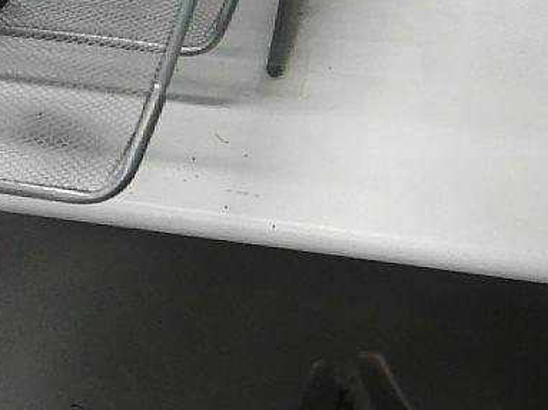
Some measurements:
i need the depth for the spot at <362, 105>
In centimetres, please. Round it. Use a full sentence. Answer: Seen from the camera, the spot at <362, 105> lies at a depth of 45 cm.
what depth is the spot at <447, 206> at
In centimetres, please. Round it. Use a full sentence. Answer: The spot at <447, 206> sits 41 cm from the camera.
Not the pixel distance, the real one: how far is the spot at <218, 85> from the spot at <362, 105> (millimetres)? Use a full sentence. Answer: Between the spot at <218, 85> and the spot at <362, 105>, the distance is 96 mm.
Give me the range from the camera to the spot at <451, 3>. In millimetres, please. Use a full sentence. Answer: Measured from the camera, the spot at <451, 3> is 486 mm away.
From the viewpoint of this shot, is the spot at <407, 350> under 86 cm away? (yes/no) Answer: no
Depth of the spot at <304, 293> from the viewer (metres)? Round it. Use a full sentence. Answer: From where the picture was taken, the spot at <304, 293> is about 1.16 m away.
